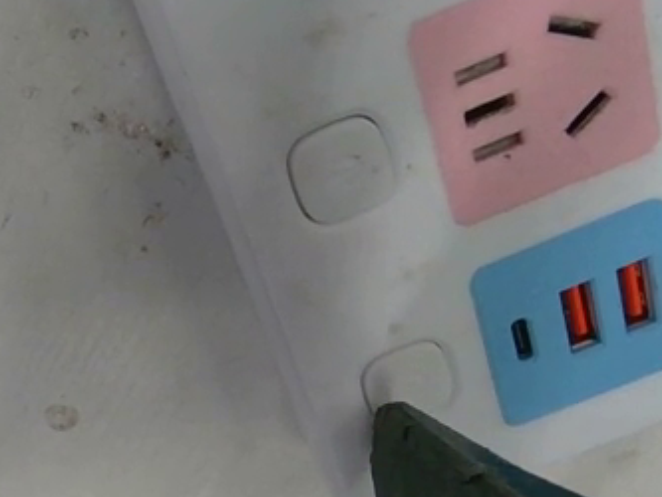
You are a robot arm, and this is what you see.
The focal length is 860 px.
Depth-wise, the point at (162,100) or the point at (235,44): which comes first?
the point at (235,44)

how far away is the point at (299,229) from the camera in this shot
14 centimetres

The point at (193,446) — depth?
18 centimetres

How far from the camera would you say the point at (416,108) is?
13 centimetres

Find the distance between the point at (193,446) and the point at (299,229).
7 centimetres

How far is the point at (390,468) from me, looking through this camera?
14 centimetres

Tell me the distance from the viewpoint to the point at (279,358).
15 centimetres

